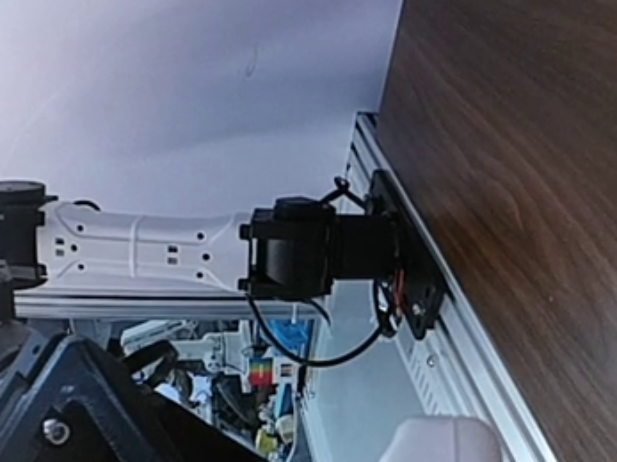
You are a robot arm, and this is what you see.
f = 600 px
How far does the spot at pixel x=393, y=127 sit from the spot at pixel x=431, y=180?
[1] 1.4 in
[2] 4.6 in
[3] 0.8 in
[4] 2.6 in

2

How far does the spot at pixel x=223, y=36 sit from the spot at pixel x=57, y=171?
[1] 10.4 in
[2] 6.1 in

1

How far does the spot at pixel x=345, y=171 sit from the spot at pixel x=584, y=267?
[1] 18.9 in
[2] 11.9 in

1

